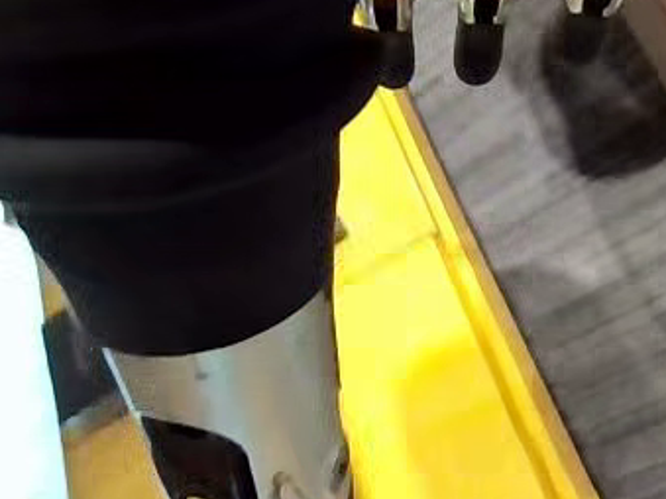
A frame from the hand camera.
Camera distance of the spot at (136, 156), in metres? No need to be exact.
0.05m

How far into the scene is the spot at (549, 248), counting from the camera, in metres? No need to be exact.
0.62m

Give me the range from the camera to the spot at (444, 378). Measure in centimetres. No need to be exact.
45cm

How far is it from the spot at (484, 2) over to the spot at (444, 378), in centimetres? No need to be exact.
34cm

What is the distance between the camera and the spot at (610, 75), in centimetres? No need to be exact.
61cm

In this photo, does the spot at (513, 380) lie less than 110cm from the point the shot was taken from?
Yes

